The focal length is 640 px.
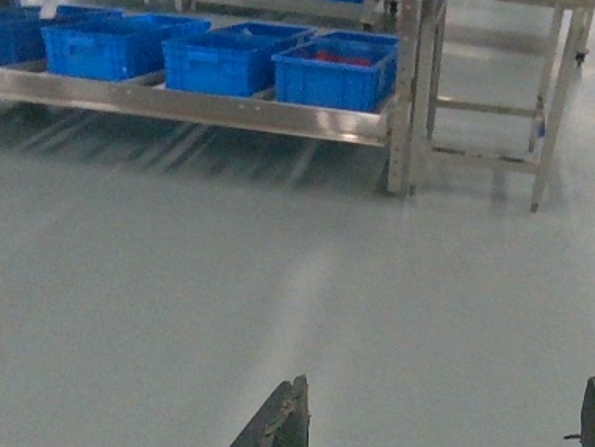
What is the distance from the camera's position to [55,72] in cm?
246.4

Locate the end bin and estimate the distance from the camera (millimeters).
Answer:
(332,71), 2105 millimeters

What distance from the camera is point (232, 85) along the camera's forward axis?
2269mm

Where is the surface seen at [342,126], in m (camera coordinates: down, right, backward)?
(-0.323, 0.153, -2.153)

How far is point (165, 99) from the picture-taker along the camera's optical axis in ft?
7.553

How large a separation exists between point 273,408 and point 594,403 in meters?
0.045

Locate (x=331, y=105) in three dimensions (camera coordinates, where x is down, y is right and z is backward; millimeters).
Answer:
(-391, 117, -2161)

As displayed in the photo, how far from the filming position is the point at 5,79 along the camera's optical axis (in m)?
2.458

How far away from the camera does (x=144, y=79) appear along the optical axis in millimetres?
2411

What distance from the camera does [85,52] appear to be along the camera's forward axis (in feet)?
7.894

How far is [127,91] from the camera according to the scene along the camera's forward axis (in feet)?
7.647

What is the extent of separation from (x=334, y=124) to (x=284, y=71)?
0.237 m

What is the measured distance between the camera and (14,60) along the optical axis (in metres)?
2.524
